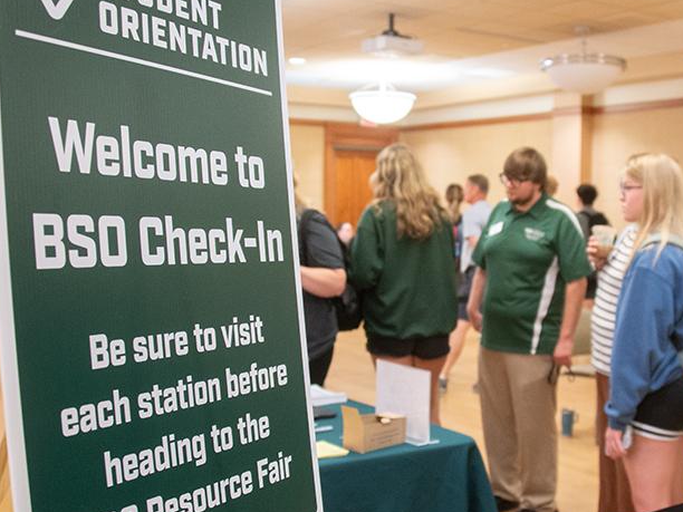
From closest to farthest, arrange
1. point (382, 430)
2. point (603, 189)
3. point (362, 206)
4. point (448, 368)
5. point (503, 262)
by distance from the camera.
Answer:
point (382, 430) < point (503, 262) < point (448, 368) < point (603, 189) < point (362, 206)

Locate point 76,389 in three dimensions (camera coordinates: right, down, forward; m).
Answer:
(-0.29, 0.15, 0.98)

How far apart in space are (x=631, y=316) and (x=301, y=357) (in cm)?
163

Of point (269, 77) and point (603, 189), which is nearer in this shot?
point (269, 77)

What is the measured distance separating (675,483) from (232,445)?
2087mm

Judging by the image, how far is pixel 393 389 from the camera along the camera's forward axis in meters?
2.62

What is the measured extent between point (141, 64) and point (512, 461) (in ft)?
10.5

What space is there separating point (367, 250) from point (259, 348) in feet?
8.30

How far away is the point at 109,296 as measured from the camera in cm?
102

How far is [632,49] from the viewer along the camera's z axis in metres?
9.01

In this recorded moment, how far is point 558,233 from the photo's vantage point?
143 inches

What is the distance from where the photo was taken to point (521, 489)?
3.88 m

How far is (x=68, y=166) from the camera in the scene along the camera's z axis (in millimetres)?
970

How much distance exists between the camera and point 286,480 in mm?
1263

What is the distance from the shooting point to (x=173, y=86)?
44.0 inches

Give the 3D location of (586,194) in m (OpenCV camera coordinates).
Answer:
(2.19, -0.55, 7.76)

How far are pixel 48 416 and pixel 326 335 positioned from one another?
2576mm

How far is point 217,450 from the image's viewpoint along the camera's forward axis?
115 cm

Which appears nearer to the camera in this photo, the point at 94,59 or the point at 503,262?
the point at 94,59

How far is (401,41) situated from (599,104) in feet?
14.1

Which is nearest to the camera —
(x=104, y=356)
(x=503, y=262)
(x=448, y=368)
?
(x=104, y=356)

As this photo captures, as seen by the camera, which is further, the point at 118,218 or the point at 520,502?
the point at 520,502

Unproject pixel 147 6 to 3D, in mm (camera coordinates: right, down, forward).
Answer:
(-237, -308, 1099)
